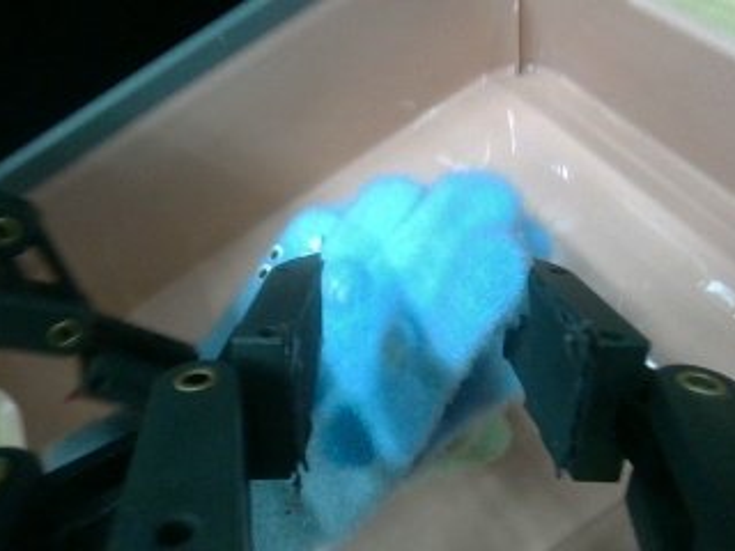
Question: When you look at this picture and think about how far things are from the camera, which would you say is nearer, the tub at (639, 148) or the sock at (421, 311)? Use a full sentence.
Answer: Checking the tub at (639, 148) against the sock at (421, 311), the one with less depth is the sock.

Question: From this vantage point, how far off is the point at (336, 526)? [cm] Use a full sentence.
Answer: Looking through the camera, the point at (336, 526) is about 11.7 cm away.

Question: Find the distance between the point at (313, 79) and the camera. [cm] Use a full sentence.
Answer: The distance between the lens and the point at (313, 79) is 19.8 cm.

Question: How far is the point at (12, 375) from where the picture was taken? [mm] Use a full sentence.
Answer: From the viewpoint of this photo, the point at (12, 375) is 174 mm away.

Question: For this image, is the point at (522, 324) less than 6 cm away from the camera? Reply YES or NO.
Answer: NO

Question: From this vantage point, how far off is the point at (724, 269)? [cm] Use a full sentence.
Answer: The point at (724, 269) has a depth from the camera of 17.2 cm.

